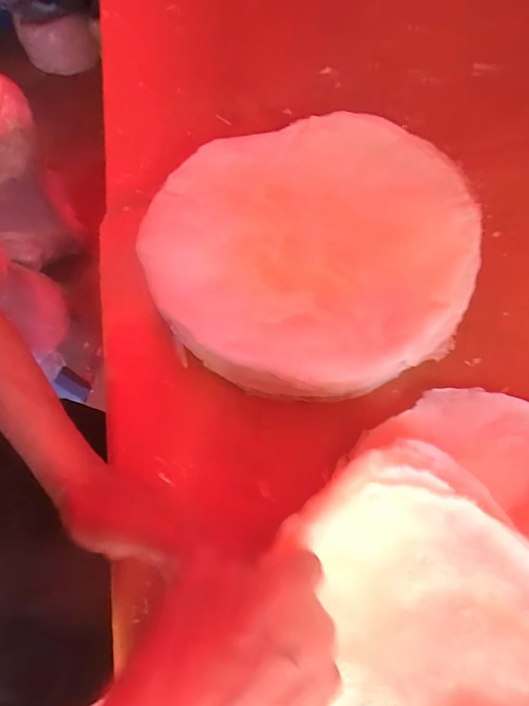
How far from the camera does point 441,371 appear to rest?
0.44 m

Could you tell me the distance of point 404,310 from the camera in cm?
41.7

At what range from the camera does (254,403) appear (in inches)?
17.08

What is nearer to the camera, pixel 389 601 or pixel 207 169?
pixel 389 601

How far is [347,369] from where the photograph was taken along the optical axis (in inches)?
15.49

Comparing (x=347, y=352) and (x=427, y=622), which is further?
(x=347, y=352)

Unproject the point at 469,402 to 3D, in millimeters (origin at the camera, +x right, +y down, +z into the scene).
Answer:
(221, 54, 421)

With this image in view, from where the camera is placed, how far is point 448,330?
1.372 ft

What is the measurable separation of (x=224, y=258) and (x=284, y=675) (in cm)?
36.6

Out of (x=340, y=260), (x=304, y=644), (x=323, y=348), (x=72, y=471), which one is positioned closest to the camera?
(x=304, y=644)

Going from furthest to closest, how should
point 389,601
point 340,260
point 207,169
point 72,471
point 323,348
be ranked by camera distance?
1. point 207,169
2. point 340,260
3. point 323,348
4. point 389,601
5. point 72,471

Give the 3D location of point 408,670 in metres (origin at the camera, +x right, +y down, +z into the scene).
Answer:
(0.107, 0.235, 0.289)

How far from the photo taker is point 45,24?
5.928 ft

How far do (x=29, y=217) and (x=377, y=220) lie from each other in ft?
3.96

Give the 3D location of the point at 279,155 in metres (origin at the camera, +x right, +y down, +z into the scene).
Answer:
(0.019, -0.251, 0.497)

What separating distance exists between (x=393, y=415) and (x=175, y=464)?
0.24 meters

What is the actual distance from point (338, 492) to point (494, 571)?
0.521 feet

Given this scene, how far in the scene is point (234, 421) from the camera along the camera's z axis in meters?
0.43

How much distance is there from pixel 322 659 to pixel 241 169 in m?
0.49

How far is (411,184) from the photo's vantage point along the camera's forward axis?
45.5 cm

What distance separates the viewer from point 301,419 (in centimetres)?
42.3

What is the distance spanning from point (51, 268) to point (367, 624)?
1.45 m

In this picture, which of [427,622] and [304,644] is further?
[427,622]
